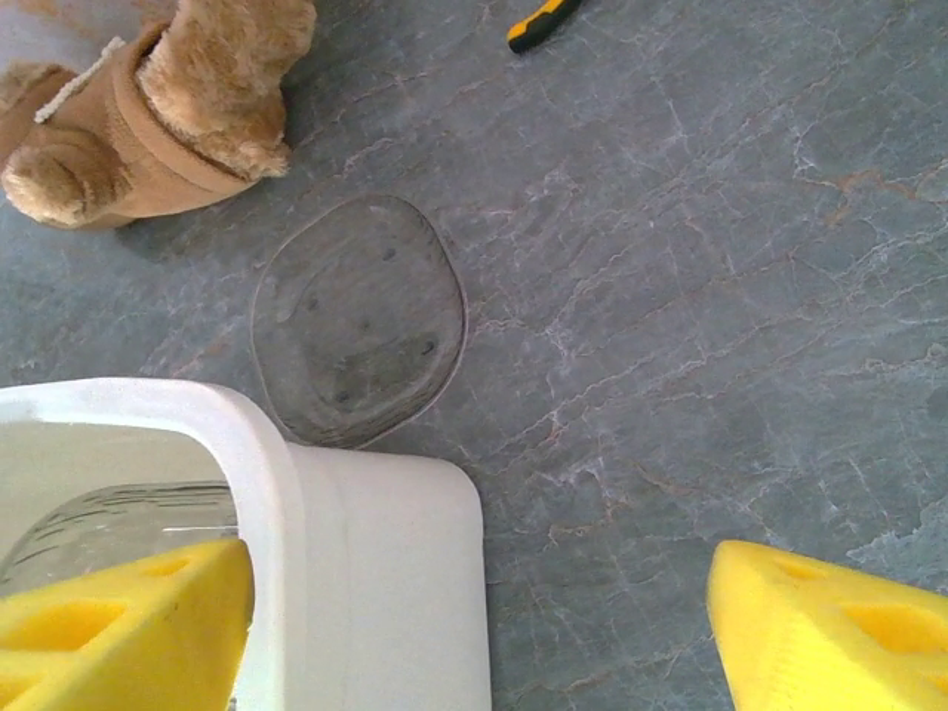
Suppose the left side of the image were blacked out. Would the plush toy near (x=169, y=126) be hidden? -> yes
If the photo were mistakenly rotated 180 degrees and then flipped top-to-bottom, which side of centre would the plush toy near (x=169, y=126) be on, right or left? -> right
